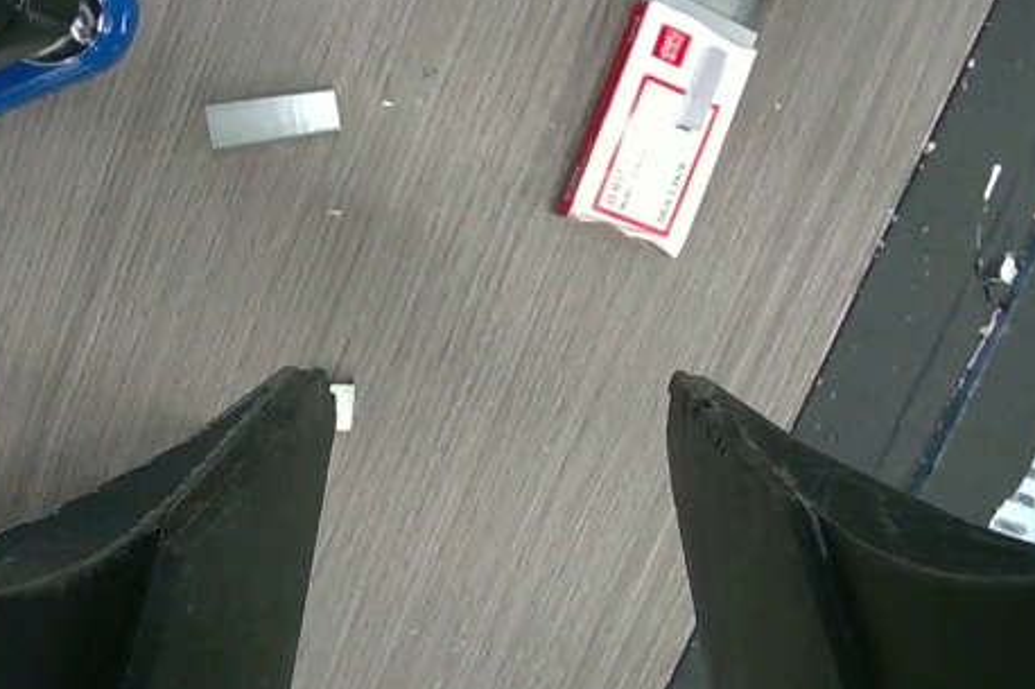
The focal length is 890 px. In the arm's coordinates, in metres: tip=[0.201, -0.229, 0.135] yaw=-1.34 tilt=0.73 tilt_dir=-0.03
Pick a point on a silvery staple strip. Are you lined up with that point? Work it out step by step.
Silvery staple strip: pixel (270, 118)
Going straight down, the gripper lands at: (407, 269)
Gap right in the image ~ -0.038 m
Gap up in the image ~ 0.044 m
Image right, in the arm's axes = (cos(yaw), sin(yaw)) = (cos(-1.34), sin(-1.34)) = (0.229, -0.973)
Image up, in the arm's axes = (-sin(yaw), cos(yaw)) = (0.973, 0.229)
Move = gap right * image right + gap up * image up = -0.038 * (0.229, -0.973) + 0.044 * (0.973, 0.229) = (0.034, 0.047) m
New position = tip + move = (0.201, -0.229) + (0.034, 0.047) = (0.235, -0.182) m
Distance to move = sqrt(0.034**2 + 0.047**2) = 0.058 m
Lined up (within 0.02 m)? 0.058 >= 0.02, so no
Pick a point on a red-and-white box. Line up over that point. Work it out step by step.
Red-and-white box: pixel (681, 71)
Going straight down, the gripper lands at: (407, 269)
Gap right in the image ~ 0.079 m
Gap up in the image ~ 0.058 m
Image right, in the arm's axes = (cos(yaw), sin(yaw)) = (cos(-1.34), sin(-1.34)) = (0.229, -0.973)
Image up, in the arm's axes = (-sin(yaw), cos(yaw)) = (0.973, 0.229)
Move = gap right * image right + gap up * image up = 0.079 * (0.229, -0.973) + 0.058 * (0.973, 0.229) = (0.075, -0.064) m
New position = tip + move = (0.201, -0.229) + (0.075, -0.064) = (0.276, -0.293) m
Distance to move = sqrt(0.075**2 + (-0.064)**2) = 0.099 m
Lined up before the move (within 0.02 m)? 0.099 >= 0.02, so no
